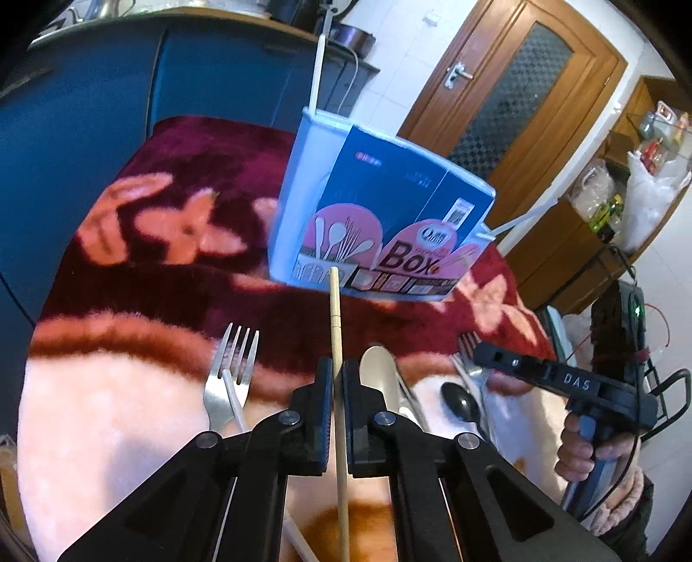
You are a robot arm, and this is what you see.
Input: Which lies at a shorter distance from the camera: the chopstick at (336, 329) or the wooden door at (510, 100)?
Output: The chopstick.
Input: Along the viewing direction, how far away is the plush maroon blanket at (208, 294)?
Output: 160 millimeters.
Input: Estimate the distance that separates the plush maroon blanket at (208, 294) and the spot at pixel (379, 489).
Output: 163 millimeters.
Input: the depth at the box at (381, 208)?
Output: 156 millimeters.
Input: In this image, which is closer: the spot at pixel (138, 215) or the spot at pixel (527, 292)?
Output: The spot at pixel (138, 215).
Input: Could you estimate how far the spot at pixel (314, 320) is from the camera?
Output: 182 millimeters.
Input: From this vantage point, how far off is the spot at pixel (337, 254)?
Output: 179 millimeters.
